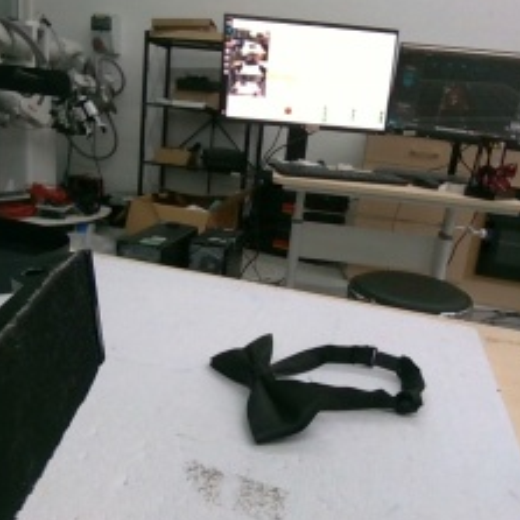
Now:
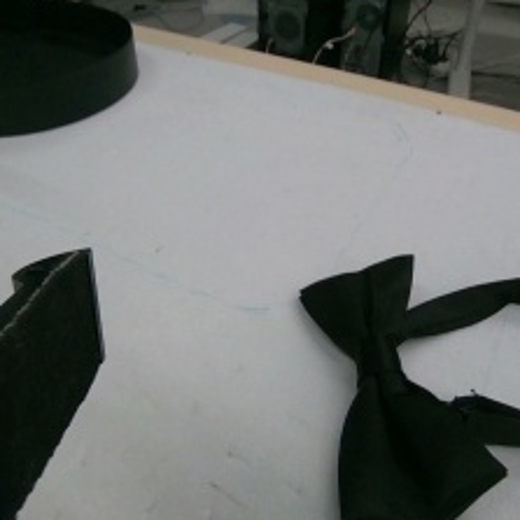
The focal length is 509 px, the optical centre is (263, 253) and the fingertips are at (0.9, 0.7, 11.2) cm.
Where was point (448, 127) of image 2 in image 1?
[282, 294]
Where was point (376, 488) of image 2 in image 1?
[268, 419]
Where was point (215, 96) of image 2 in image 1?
[129, 279]
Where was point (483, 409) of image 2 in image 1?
[315, 388]
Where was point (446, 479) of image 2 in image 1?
[300, 406]
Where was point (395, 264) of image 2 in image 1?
[262, 340]
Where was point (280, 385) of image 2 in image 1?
[206, 397]
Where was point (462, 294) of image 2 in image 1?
[300, 355]
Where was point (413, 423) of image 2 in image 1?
[282, 388]
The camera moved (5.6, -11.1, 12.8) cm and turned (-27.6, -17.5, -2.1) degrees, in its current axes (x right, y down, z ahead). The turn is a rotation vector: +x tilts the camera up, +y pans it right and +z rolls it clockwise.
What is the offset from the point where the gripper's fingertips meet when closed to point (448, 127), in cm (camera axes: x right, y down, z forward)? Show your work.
Same point in image 1: (282, 294)
Lens distortion: small
Corrected for the turn = (282, 294) rotated by (27.6, 17.5, 2.1) degrees = (460, 33)
Shift in y = 33 - 127 = -94 px
Pixels from centre = 33 - 253 = -220 px
Depth = (focal length * move down - pixels from centre * move ahead) / shift = (509 * (-11.1) - (-220) * 12.8) / (-94) = (-5649.9 - (-2816)) / (-94) = -2833.9 / (-94) = 30.1 cm
Right of the camera: about 11.1 cm
Down from the camera: about -7.5 cm
Offset = (right, down, depth) - fingertips = (11.1, -7.5, 30.1) - (0.9, 0.7, 11.2) = (10.2, -8.2, 18.9) cm
Between the fingers? no
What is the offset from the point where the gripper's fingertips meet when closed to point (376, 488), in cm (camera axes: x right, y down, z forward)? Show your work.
Same point in image 1: (268, 419)
Lens distortion: small
Corrected for the turn = (268, 419) rotated by (27.6, 17.5, 2.1) degrees = (427, 171)
Shift in y = 171 - 488 = -317 px
Pixels from centre = 171 - 253 = -82 px
Depth = (focal length * move down - pixels from centre * move ahead) / shift = (509 * (-11.1) - (-82) * 12.8) / (-317) = (-5649.9 - (-1049.6)) / (-317) = -4600.3 / (-317) = 14.5 cm
Right of the camera = (x - centre x) * depth / focal length = (376 - 263) * 14.5 / 509 = 3.2 cm
Down from the camera = (y - centre y) * depth / focal length = (488 - 253) * 14.5 / 509 = 6.7 cm
Offset = (right, down, depth) - fingertips = (3.2, 6.7, 14.5) - (0.9, 0.7, 11.2) = (2.3, 6.0, 3.3) cm
Between the fingers? no
